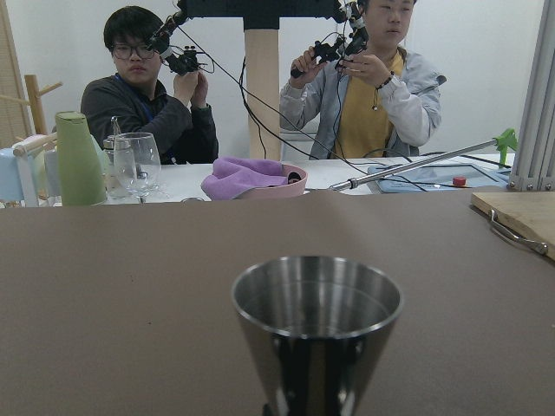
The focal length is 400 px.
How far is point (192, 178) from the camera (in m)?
1.131
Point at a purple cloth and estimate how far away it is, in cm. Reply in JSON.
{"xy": [236, 175], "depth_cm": 74.6}
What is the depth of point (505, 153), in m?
1.195
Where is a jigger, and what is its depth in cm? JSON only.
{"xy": [318, 315], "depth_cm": 20.6}
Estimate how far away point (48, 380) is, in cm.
28.1
